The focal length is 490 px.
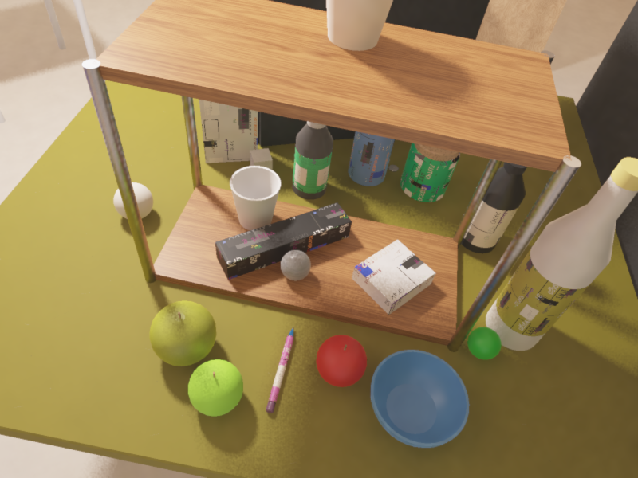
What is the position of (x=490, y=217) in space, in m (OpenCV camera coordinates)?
(0.255, -0.031, 0.723)

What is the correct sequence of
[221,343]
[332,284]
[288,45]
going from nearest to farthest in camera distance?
[288,45]
[221,343]
[332,284]

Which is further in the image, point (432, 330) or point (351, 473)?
point (432, 330)

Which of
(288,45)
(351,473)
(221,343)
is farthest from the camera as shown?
(221,343)

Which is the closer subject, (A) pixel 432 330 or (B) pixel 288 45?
(B) pixel 288 45

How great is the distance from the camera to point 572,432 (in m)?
0.605

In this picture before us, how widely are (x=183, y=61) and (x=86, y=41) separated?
1.627 meters

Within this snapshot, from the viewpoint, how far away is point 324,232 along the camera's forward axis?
71.5 centimetres

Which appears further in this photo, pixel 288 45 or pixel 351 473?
pixel 351 473

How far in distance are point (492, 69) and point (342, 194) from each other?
376 millimetres

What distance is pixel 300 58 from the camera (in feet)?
1.576

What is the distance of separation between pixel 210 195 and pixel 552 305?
519 millimetres

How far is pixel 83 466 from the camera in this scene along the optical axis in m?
1.074

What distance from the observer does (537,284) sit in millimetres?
579

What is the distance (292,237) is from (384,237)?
15.7 cm

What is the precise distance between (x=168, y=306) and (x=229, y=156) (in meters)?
0.349

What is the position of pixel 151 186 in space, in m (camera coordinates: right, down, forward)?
(-0.277, -0.088, 0.808)

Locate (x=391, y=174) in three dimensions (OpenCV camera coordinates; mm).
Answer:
(131, -116, 885)

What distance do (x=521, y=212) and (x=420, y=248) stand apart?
0.745ft

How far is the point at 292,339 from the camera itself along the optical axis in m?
0.641

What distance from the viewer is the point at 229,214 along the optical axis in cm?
76.4

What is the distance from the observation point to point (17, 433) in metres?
0.549

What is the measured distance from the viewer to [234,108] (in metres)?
0.783
